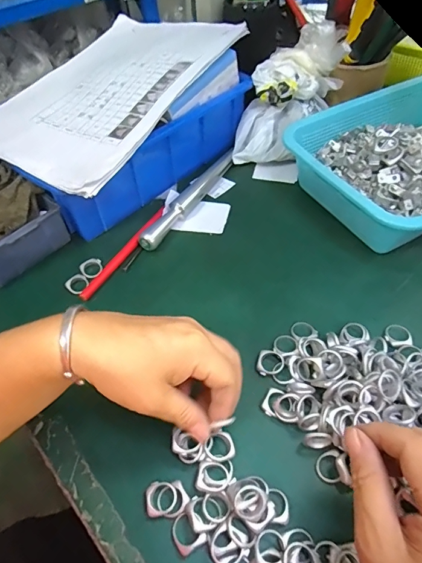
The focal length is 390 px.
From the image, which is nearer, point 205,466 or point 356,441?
point 356,441

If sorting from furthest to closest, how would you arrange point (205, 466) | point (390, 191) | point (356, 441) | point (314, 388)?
point (390, 191) > point (314, 388) > point (205, 466) > point (356, 441)

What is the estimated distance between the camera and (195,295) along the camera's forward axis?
386 mm

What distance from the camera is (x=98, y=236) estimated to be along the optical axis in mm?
437

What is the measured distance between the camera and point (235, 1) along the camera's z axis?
46.3 centimetres

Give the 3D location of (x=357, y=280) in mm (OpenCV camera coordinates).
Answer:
(148, -1, 393)

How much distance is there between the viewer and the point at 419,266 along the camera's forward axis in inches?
15.70

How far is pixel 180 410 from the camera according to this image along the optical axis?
25.9 cm

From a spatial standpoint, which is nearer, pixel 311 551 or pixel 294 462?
pixel 311 551

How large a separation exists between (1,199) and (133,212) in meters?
0.14

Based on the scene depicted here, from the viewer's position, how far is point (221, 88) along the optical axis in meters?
0.46

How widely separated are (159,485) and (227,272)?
8.10 inches

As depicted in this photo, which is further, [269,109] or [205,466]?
[269,109]

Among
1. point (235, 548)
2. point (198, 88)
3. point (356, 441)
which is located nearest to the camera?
point (356, 441)

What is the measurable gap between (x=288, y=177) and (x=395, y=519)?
38.7 cm

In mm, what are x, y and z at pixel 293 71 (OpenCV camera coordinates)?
(98, -251, 462)

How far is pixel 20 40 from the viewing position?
61.84 inches

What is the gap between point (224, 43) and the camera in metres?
0.43

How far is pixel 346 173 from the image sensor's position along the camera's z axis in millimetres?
389

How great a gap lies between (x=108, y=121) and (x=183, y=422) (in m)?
0.31

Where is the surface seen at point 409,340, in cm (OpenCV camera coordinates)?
(17.4, 5.2, 34.2)

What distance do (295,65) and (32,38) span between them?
5.274 feet

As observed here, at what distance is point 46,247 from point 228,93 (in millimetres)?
278
